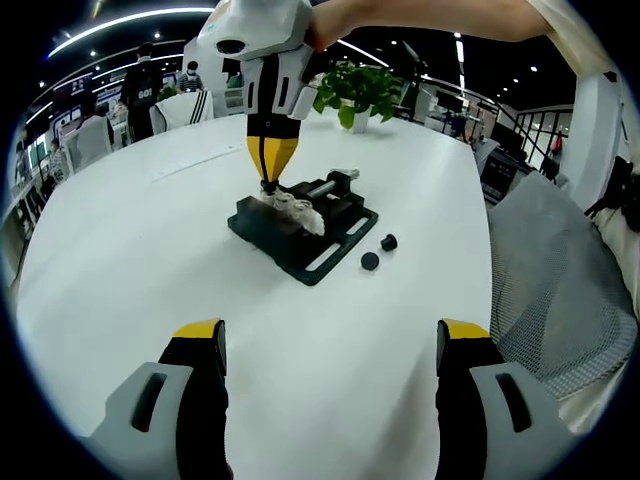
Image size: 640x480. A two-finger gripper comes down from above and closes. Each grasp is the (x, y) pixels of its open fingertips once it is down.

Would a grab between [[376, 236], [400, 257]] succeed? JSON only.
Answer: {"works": true}

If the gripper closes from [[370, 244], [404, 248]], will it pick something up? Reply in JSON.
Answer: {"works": true}

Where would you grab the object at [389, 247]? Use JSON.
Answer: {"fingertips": [[382, 233], [394, 258]]}

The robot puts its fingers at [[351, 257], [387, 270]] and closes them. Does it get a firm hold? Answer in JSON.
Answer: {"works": true}

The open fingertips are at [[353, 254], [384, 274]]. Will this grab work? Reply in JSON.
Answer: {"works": true}

